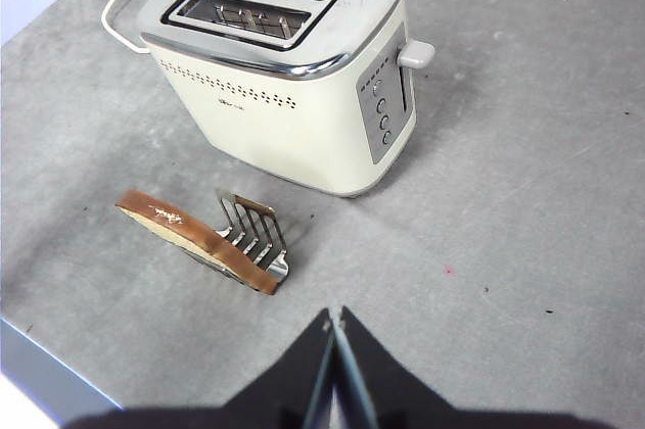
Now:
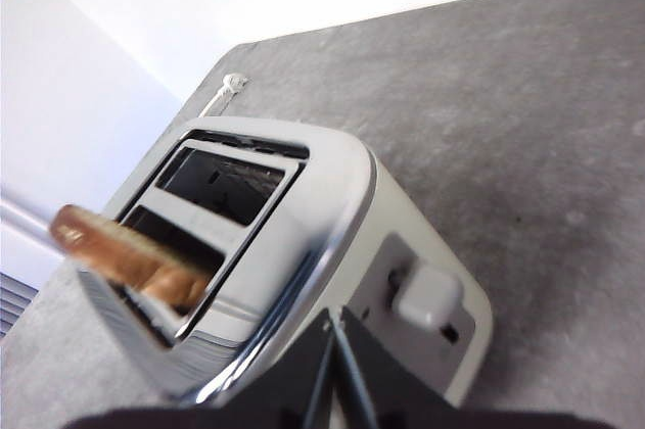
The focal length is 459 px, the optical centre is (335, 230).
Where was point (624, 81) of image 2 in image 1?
[490, 10]
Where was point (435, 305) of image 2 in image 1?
[423, 57]
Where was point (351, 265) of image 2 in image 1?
[389, 24]
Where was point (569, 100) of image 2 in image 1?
[459, 16]
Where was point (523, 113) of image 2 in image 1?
[431, 19]
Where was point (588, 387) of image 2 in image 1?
[461, 151]
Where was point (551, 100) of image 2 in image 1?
[448, 14]
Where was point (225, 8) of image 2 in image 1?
out of view
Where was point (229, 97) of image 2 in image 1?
out of view
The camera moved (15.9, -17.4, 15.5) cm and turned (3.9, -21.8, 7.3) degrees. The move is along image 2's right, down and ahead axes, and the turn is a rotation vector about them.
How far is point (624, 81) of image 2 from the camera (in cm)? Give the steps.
Match in image 1: (490, 10)
Lens distortion: small
With the camera's turn undone = (490, 10) rotated by (-3.9, 21.8, -7.3) degrees = (678, -29)
Parallax in y = -29 - 81 = -110 px
Pixels from centre = -29 - 230 = -259 px
Depth = (focal length * move down - pixels from centre * move ahead) / parallax = (459 * (-17.4) - (-259) * 15.5) / (-110) = (-7986.6 - (-4014.5)) / (-110) = -3972.1 / (-110) = 36.1 cm
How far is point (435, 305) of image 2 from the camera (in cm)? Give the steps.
Match in image 1: (423, 57)
Lens distortion: small
With the camera's turn undone = (423, 57) rotated by (-3.9, 21.8, -7.3) degrees = (597, 46)
Parallax in y = 46 - 305 = -259 px
Pixels from centre = 46 - 230 = -184 px
Depth = (focal length * move down - pixels from centre * move ahead) / parallax = (459 * (-17.4) - (-184) * 15.5) / (-259) = (-7986.6 - (-2852)) / (-259) = -5134.6 / (-259) = 19.8 cm
